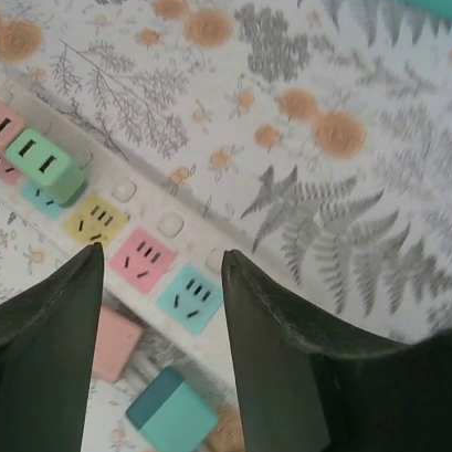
Prompt: Not the pixel distance, the real one: how far is the white power strip @ (198, 244) from the teal plug @ (170, 416)?
Response: 0.108 m

Prompt: With the gripper opened to 0.02 m, will the teal plug @ (170, 416) fit between the fingers?
Response: no

